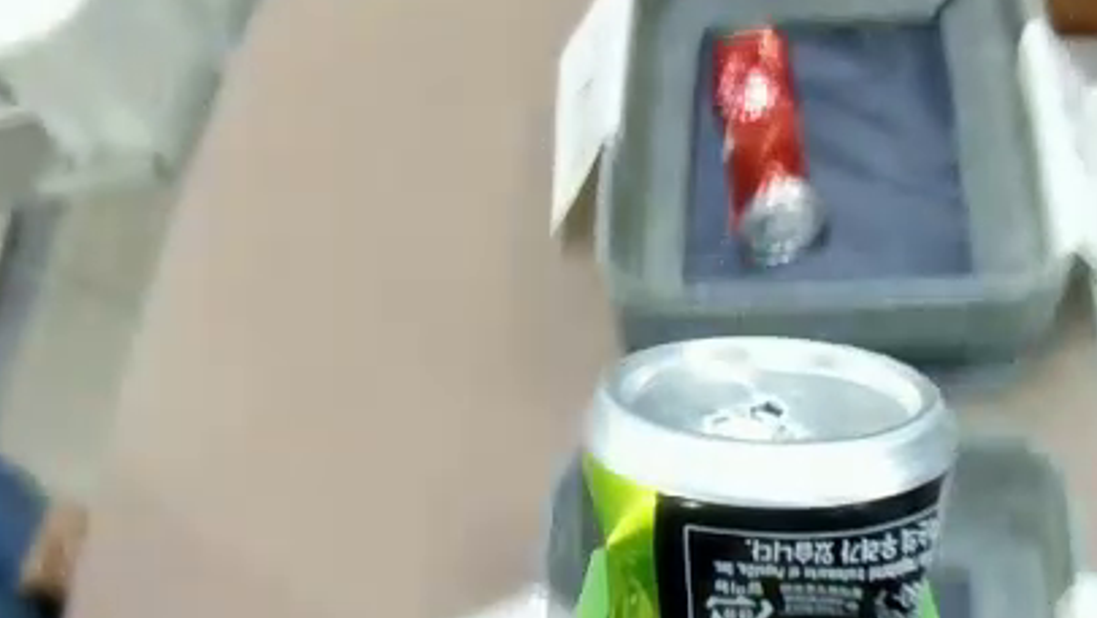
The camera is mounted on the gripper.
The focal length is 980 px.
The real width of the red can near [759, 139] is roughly 4.5 centimetres.
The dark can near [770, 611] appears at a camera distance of 11.3 centimetres.
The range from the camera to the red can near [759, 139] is 52.5 centimetres.
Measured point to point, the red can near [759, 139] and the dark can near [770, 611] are 44.3 centimetres apart.
